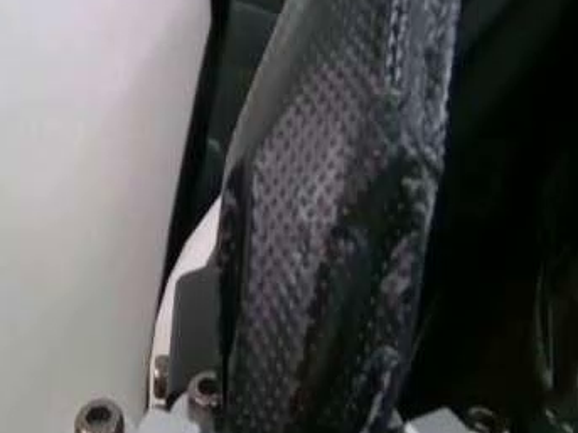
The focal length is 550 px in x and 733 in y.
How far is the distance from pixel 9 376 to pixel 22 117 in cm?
14.4

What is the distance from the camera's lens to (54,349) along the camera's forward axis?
0.368m

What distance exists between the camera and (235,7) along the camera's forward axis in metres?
0.316

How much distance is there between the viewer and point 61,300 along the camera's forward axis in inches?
14.21

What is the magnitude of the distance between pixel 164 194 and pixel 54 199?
73 mm

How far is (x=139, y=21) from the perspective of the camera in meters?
0.330

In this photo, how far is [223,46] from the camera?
321mm

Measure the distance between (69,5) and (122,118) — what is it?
0.196 ft

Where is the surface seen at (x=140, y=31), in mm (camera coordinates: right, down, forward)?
(-92, -86, 332)

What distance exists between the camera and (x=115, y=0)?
12.64 inches

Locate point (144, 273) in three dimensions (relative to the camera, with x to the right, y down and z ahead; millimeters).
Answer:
(-104, 31, 378)

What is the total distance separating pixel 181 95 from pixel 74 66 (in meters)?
0.069

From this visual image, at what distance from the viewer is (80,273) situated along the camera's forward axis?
36.0 cm

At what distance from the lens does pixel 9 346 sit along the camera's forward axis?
0.355m

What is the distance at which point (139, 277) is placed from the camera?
378 millimetres

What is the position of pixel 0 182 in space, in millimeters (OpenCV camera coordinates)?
(-182, -17, 323)

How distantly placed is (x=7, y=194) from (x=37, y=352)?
0.092m

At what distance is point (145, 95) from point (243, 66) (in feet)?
0.225
